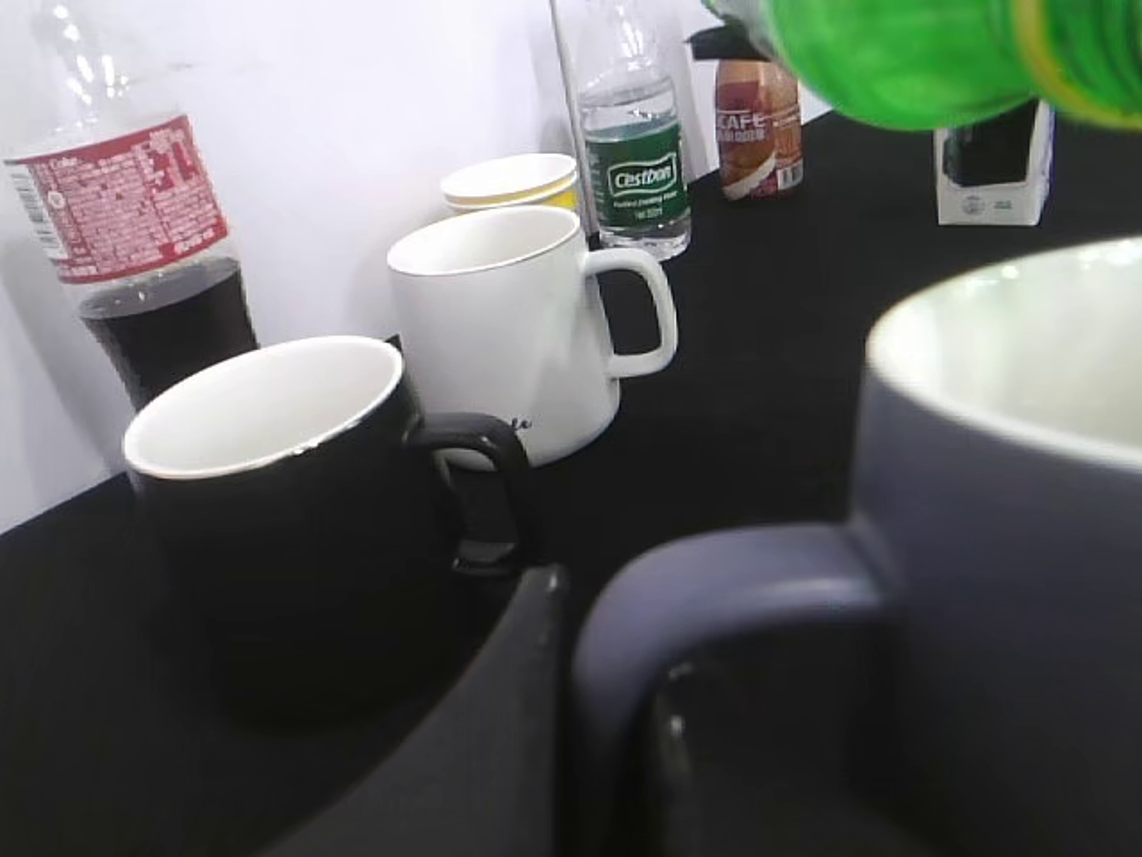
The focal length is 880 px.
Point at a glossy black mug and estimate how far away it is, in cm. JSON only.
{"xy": [295, 502], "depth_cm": 22.1}
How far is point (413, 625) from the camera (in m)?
0.245
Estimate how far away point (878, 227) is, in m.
0.507
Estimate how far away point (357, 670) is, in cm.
24.0
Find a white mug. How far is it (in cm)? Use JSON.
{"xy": [520, 322], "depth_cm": 32.7}
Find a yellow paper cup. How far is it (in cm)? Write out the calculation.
Pixel: (513, 179)
Endpoints: (441, 184), (577, 182)
Span in pixels = √((577 − 441)² + (184 − 182)²) = 136 px
True span ≈ 7.2 cm
Depth = focal length × true span / span in pixels = 880 × 7.2 / 136 = 46.6 cm
